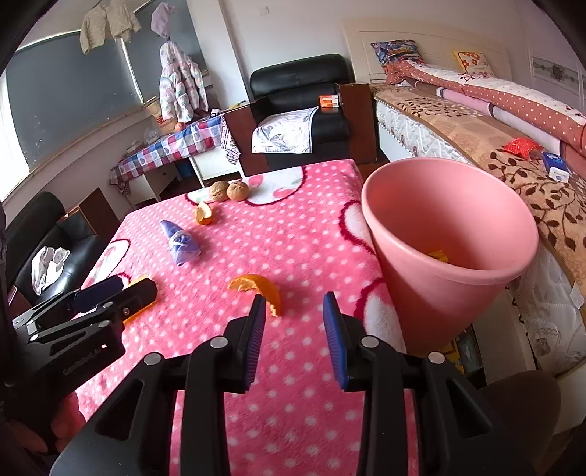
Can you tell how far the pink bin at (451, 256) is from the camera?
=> From where the picture was taken, the pink bin at (451, 256) is about 13.2 in away.
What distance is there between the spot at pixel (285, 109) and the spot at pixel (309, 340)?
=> From the spot at pixel (285, 109) to the spot at pixel (309, 340) it is 68.1 in.
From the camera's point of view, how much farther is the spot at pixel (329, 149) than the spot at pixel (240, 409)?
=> Relative to the spot at pixel (240, 409), the spot at pixel (329, 149) is further back by 47.4 in.
